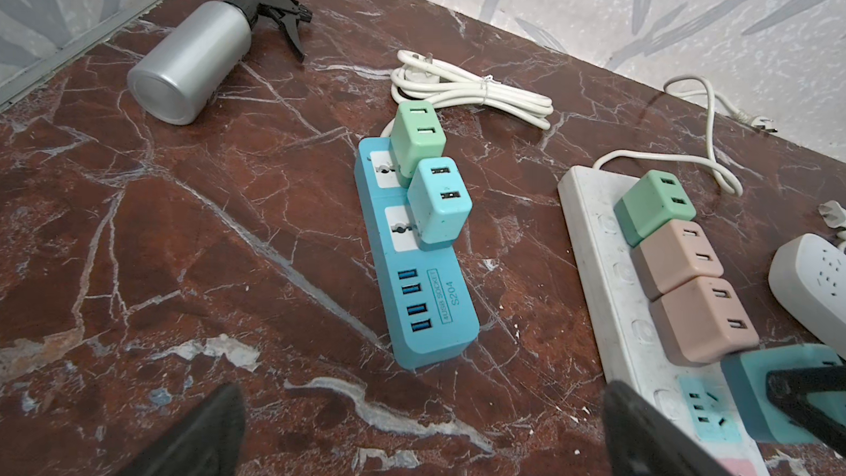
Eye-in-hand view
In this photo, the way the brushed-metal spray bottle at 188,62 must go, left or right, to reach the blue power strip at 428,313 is right.
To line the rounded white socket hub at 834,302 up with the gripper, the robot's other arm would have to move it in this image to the left.
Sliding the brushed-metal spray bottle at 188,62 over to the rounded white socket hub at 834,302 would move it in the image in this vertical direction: down.
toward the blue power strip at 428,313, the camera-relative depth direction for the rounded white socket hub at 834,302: closer
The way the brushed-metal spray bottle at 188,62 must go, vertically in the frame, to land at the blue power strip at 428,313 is down.
